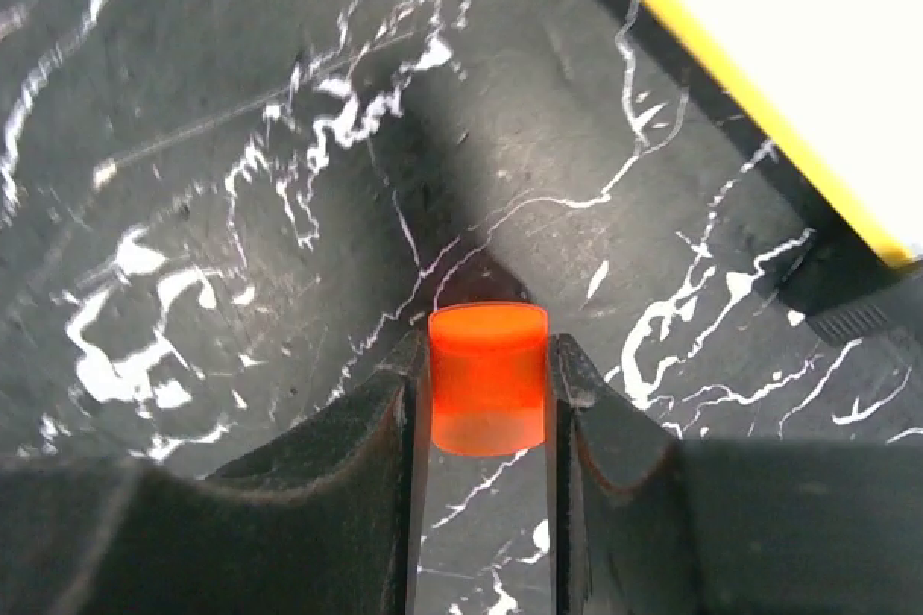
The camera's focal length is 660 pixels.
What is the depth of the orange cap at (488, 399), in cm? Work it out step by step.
Actual span ≈ 3.3 cm
Edge pixels: (488, 302), (488, 454)
Span in the image = 454 - 302 = 152 px
Distance from the camera = focal length * actual span / span in the image = 660 * 3.3 / 152 = 14.3 cm
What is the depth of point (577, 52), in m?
0.154
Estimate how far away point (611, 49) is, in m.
0.155
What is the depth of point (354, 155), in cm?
15.1
